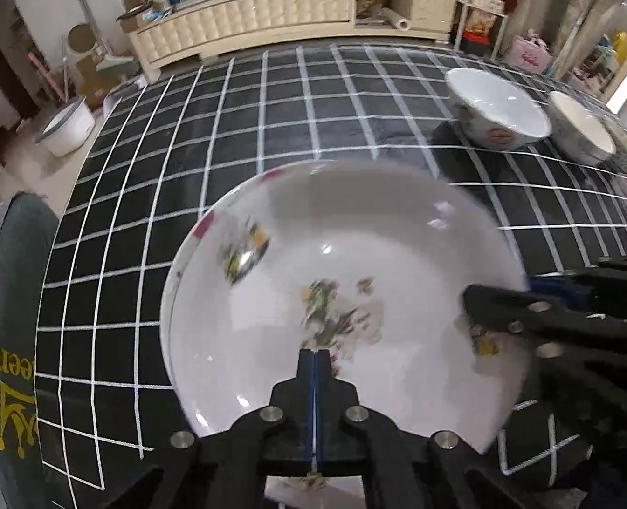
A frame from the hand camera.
Question: What's the camera depth reading for the white bear-print plate seen at (x=354, y=304)?
Options: 15 cm | 8 cm
Answer: 15 cm

Question: Which sits further from the lens, the point at (x=278, y=165) or the point at (x=403, y=485)?
Options: the point at (x=403, y=485) | the point at (x=278, y=165)
Answer: the point at (x=278, y=165)

Question: What is the distance between the camera and the point at (x=306, y=112)?
Options: 28 cm | 15 cm
Answer: 28 cm

Question: As seen in the photo, which lies farther from the camera: the point at (x=424, y=76) or the point at (x=226, y=132)?
Options: the point at (x=424, y=76) | the point at (x=226, y=132)
Answer: the point at (x=424, y=76)

Question: Is the point at (x=330, y=268) at less than 10 cm from the camera?
Options: Yes | No
Answer: No

Question: the depth at the point at (x=506, y=411)?
Options: 10 cm | 2 cm | 5 cm | 1 cm
Answer: 10 cm

Question: how far the point at (x=306, y=112) from the white bear-print plate seen at (x=354, y=304)
Options: 40 cm | 22 cm
Answer: 22 cm

